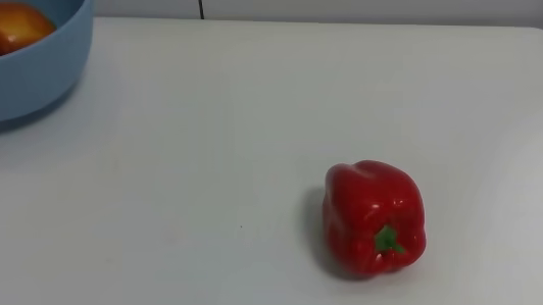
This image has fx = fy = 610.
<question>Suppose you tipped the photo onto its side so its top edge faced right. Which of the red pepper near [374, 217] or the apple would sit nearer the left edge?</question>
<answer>the red pepper</answer>
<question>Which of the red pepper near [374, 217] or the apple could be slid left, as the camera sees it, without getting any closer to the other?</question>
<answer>the apple</answer>
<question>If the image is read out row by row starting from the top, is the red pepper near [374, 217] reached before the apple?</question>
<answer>no</answer>
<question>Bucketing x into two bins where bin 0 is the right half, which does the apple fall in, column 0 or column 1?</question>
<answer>column 1</answer>
